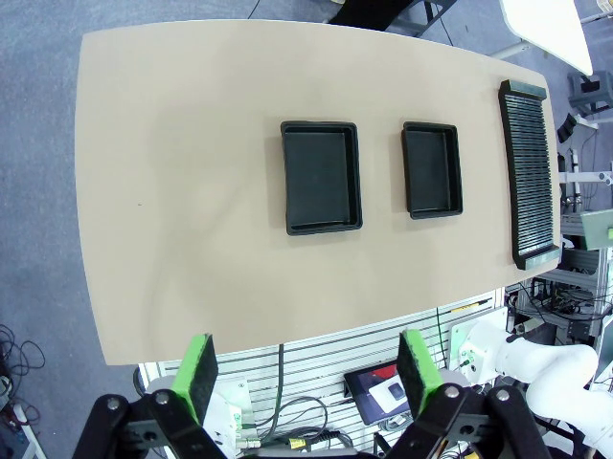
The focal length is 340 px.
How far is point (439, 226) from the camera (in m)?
0.698
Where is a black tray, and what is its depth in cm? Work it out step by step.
Location: (320, 150)
Opposite edges: (318, 122), (324, 231)
Apparent size = √((324 − 318)² + (231 − 122)²) = 109 px
True size ≈ 19.0 cm
Depth = focal length × true size / apparent size = 340 × 19.0 / 109 = 59.3 cm
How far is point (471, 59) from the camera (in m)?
0.695
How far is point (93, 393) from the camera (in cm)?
128.1
